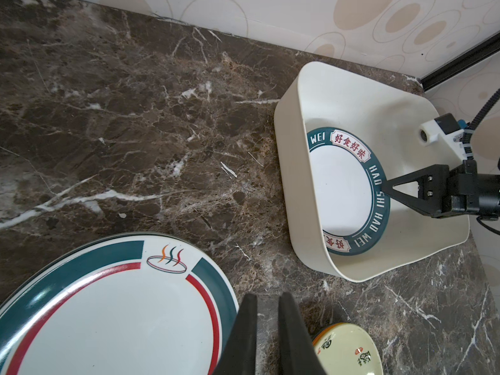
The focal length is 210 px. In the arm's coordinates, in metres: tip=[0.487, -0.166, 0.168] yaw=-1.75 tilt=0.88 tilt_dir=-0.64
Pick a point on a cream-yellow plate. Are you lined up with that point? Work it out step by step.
Cream-yellow plate: at (345, 347)
Where the gripper would land if lowered straight down: (200, 279)
Error right in the image ~ 0.193 m
Error up in the image ~ -0.088 m
Image right, in the arm's axes = (cos(yaw), sin(yaw)) = (cos(-1.75), sin(-1.75)) = (-0.178, -0.984)
Image up, in the arm's axes = (-sin(yaw), cos(yaw)) = (0.984, -0.178)
Move = error right * image right + error up * image up = 0.193 * (-0.178, -0.984) + (-0.088) * (0.984, -0.178) = (-0.121, -0.174) m
Goal = tip + move = (0.487, -0.166) + (-0.121, -0.174) = (0.366, -0.340) m
Distance to move = sqrt((-0.121)**2 + (-0.174)**2) = 0.212 m
Lined up (within 0.02 m)? 0.212 >= 0.02, so no
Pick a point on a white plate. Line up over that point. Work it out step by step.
White plate: at (130, 306)
Where the gripper would land if lowered straight down: (200, 279)
Error right in the image ~ -0.055 m
Error up in the image ~ -0.018 m
Image right, in the arm's axes = (cos(yaw), sin(yaw)) = (cos(-1.75), sin(-1.75)) = (-0.178, -0.984)
Image up, in the arm's axes = (-sin(yaw), cos(yaw)) = (0.984, -0.178)
Move = error right * image right + error up * image up = -0.055 * (-0.178, -0.984) + (-0.018) * (0.984, -0.178) = (-0.008, 0.057) m
Goal = tip + move = (0.487, -0.166) + (-0.008, 0.057) = (0.479, -0.109) m
Distance to move = sqrt((-0.008)**2 + 0.057**2) = 0.058 m
Lined up already (within 0.02 m)? 0.058 >= 0.02, so no
